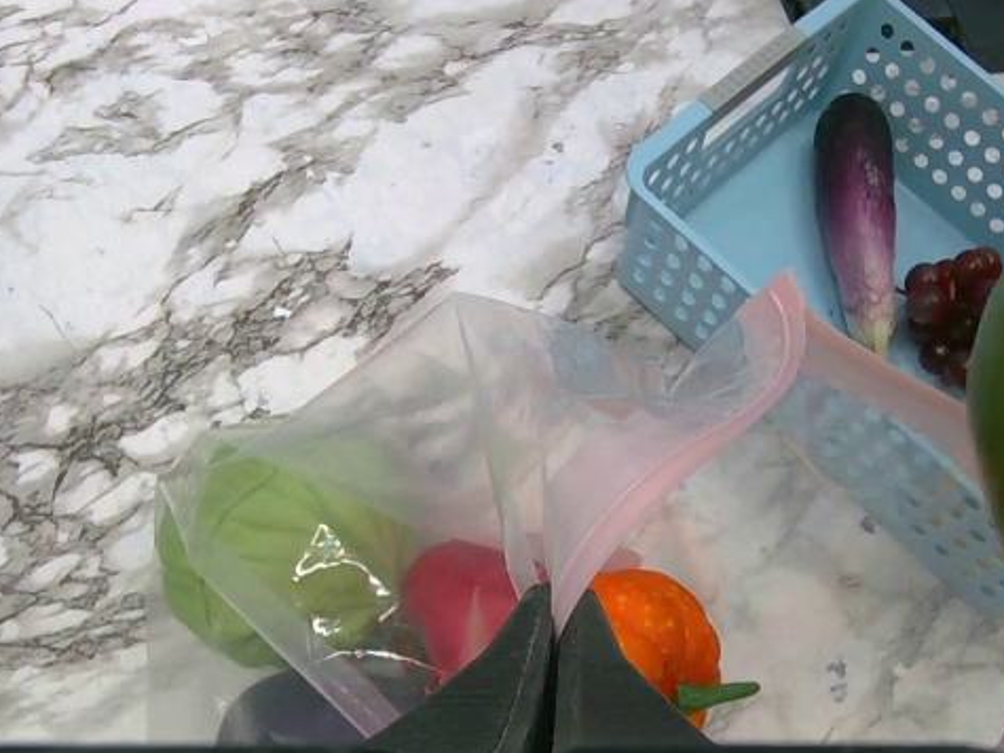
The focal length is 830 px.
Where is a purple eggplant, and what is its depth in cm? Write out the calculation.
Location: (854, 151)
Endpoints: (821, 227), (895, 224)
Size in the image = √((895 − 821)² + (227 − 224)²) = 74 px
True size ≈ 4.0 cm
Distance from the camera = focal length × true size ÷ size in the image = 830 × 4.0 ÷ 74 = 44.9 cm
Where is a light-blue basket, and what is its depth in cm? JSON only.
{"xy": [723, 221], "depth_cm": 47.7}
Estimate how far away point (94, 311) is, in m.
0.399
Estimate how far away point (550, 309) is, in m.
0.444
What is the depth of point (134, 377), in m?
0.393
